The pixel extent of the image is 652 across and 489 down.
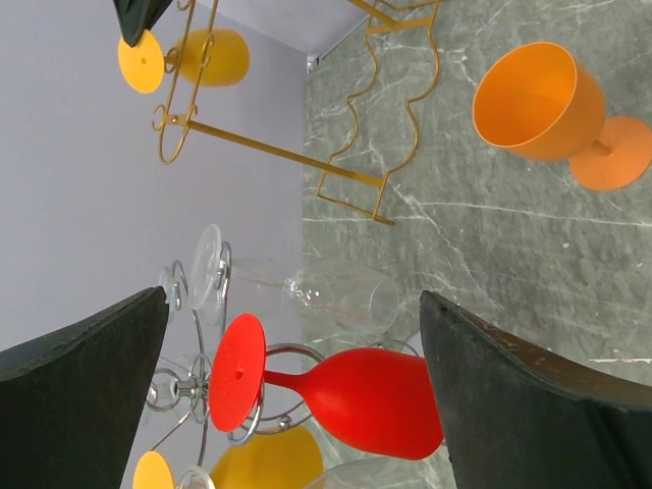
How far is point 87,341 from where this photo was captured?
9.5 cm

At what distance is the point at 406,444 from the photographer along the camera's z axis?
31.8 centimetres

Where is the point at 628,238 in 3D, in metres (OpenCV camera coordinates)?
(0.283, -0.005, 0.421)

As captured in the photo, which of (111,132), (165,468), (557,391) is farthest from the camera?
(111,132)

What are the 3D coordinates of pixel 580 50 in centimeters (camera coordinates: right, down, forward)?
(27.5, -21.1, 48.6)

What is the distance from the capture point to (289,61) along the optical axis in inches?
37.24

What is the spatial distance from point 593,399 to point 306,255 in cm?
78.3

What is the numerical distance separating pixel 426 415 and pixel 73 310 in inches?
20.63

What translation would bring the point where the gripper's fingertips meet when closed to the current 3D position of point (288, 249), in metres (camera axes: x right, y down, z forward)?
(-0.060, -0.010, 0.693)

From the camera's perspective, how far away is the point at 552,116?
41.1 centimetres

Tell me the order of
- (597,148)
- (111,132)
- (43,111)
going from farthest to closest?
(111,132)
(43,111)
(597,148)

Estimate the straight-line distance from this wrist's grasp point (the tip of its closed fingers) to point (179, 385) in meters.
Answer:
0.252

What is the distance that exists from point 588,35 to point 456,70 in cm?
17.1

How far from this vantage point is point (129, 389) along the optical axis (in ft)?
0.386

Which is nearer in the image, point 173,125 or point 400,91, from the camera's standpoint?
point 400,91

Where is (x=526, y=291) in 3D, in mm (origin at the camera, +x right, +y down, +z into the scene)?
(220, 52, 491)

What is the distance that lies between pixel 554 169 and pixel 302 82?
0.617 m

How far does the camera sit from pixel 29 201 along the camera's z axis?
59.8 cm

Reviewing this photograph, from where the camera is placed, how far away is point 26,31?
63.6 centimetres

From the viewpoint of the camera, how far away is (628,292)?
414 mm

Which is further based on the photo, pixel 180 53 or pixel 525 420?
pixel 180 53

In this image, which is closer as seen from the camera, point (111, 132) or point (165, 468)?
point (165, 468)

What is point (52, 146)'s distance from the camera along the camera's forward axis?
0.630 m

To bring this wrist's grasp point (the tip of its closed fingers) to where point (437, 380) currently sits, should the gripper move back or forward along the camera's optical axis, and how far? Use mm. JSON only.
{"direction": "back", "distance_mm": 20}

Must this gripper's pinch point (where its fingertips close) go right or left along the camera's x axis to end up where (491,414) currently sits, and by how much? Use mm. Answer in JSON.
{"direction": "right", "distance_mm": 47}

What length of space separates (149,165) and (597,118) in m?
0.622

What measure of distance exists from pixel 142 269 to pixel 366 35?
56.4cm
